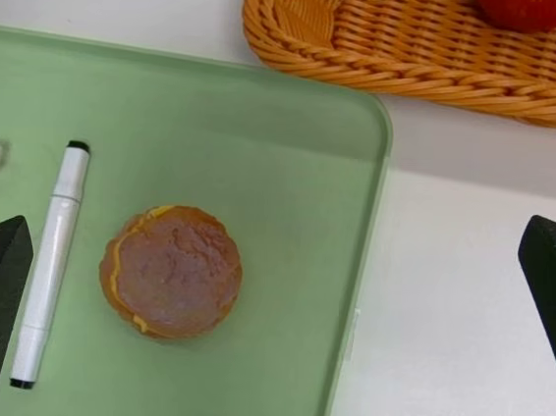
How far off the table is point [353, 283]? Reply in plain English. Measured up from the table, point [353, 283] is at 0.0 cm.
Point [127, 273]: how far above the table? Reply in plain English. Relative to the table, the height of point [127, 273] is 5.5 cm.
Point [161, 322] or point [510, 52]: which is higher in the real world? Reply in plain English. The one that's higher is point [161, 322].
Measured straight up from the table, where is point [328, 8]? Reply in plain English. Measured up from the table, point [328, 8] is at 1.8 cm.
